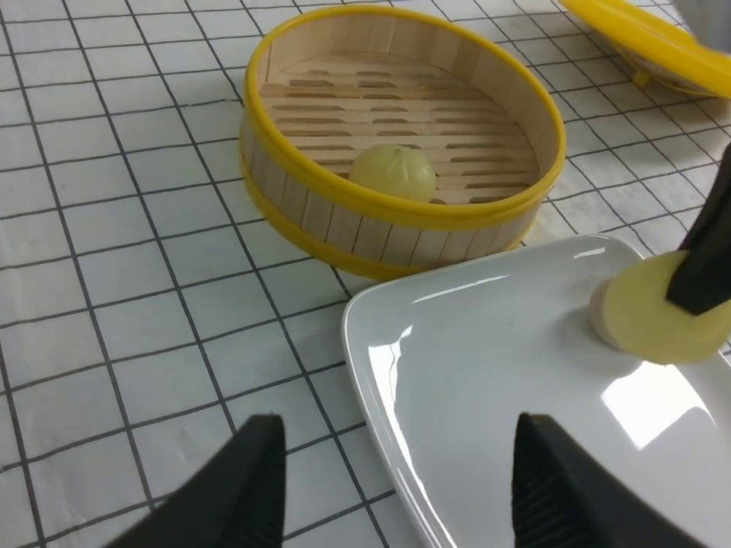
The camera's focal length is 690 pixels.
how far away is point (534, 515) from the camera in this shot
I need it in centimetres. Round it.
around 11 centimetres
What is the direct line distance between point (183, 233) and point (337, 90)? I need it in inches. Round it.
around 6 inches
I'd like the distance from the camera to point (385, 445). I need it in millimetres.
around 346 millimetres
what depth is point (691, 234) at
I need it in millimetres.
around 316 millimetres
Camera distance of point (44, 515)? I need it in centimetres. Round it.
around 31 centimetres
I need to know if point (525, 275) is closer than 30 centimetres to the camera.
no
